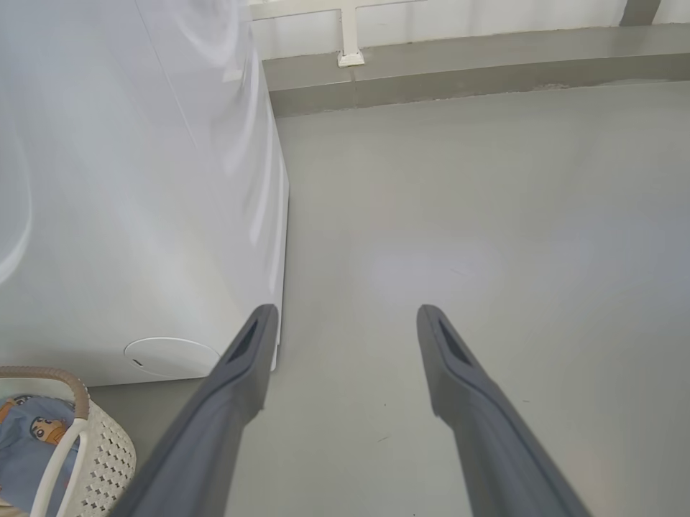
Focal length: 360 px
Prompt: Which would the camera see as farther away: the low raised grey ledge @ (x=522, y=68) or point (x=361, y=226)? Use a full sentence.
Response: Between the low raised grey ledge @ (x=522, y=68) and point (x=361, y=226), the more distant from the lens is the low raised grey ledge @ (x=522, y=68).

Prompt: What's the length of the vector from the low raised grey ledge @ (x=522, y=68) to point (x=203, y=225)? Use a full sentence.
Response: A straight line from the low raised grey ledge @ (x=522, y=68) to point (x=203, y=225) would be 36.6 in long.

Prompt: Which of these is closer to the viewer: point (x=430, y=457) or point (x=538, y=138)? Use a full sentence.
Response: From the camera's viewpoint, the closer of point (x=430, y=457) and point (x=538, y=138) is point (x=430, y=457).

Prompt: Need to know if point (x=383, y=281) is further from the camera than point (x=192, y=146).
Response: yep

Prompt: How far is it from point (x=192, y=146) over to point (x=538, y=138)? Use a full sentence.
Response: As the crow flies, point (x=192, y=146) to point (x=538, y=138) is 29.0 in.

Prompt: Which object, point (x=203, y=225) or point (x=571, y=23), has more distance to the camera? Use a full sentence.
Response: For point (x=203, y=225) versus point (x=571, y=23), the deeper object is point (x=571, y=23).

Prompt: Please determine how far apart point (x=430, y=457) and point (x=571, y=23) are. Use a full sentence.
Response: The vector from point (x=430, y=457) to point (x=571, y=23) has a length of 47.2 in.

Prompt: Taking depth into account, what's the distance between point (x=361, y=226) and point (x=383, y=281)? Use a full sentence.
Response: The estimated distance from point (x=383, y=281) to point (x=361, y=226) is 4.9 in.

